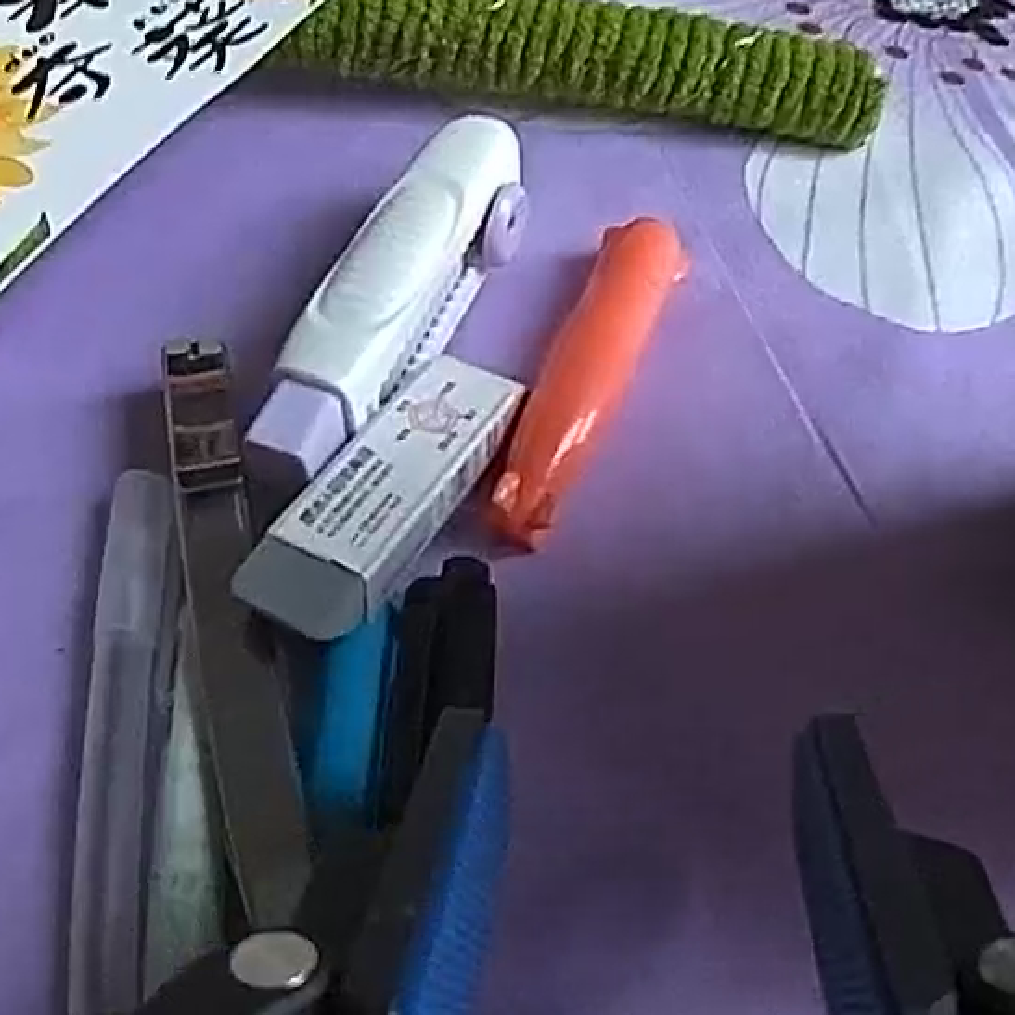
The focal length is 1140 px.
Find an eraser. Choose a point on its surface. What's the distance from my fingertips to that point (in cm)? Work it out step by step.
Where the fingertips would meet: pixel (666, 758), depth ≈ 13.1 cm
Eraser: pixel (383, 507), depth ≈ 14.9 cm
Ahead = object depth - fingertip depth = 14.9 - 13.1 = 1.8 cm
Right of the fingertips ≈ -3.8 cm
Down from the fingertips ≈ -2.9 cm
Distance = sqrt(ahead^2 + right^2 + down^2) = sqrt(1.8^2 + (-3.8)^2 + (-2.9)^2) = 5.1 cm
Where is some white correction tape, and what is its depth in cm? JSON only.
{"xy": [390, 279], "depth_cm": 16.6}
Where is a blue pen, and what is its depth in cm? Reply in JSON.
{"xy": [338, 700], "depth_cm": 14.1}
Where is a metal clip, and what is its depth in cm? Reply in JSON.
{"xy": [216, 587], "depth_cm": 14.5}
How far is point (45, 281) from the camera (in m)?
0.188
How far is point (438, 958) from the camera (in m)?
0.081
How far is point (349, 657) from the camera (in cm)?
14.5
